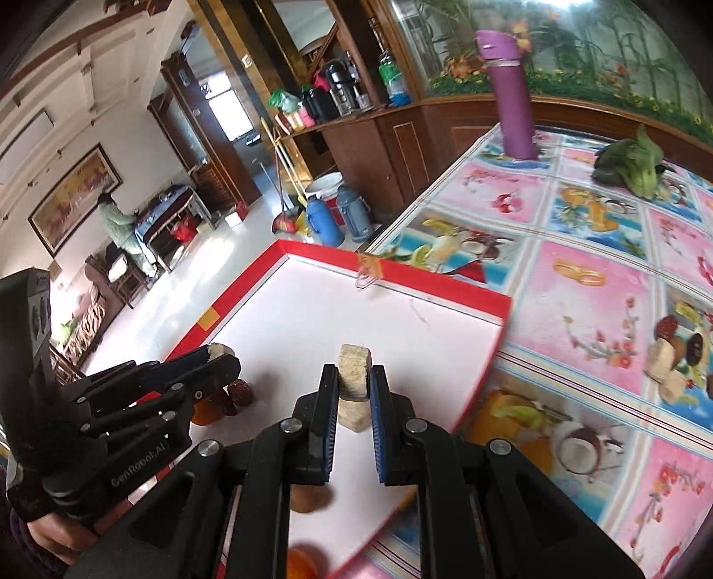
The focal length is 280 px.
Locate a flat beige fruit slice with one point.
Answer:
[354, 383]

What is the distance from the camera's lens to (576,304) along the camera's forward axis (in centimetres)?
16.4

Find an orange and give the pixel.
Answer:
[303, 564]

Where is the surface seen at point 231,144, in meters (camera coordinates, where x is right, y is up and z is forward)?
(-1.533, 1.975, 2.796)

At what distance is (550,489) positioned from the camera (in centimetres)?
4.3

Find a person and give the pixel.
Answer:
[118,223]

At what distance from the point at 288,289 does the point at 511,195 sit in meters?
0.290

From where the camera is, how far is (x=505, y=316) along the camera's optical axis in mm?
146

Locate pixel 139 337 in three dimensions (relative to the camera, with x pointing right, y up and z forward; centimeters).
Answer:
(-212.9, -36.1, 210.2)

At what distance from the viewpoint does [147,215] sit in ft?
8.868

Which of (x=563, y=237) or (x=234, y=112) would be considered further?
(x=234, y=112)

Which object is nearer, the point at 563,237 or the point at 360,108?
the point at 563,237

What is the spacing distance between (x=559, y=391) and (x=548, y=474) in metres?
0.055

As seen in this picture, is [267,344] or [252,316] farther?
[252,316]

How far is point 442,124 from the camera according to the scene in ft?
3.557

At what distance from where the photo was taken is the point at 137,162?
115.20 inches

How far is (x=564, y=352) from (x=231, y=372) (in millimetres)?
224

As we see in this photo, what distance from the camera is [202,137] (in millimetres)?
2553

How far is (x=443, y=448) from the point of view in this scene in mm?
65

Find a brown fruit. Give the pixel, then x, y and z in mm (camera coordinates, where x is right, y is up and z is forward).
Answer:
[308,497], at (-25, -108, 121)

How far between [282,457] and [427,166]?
153.1 centimetres
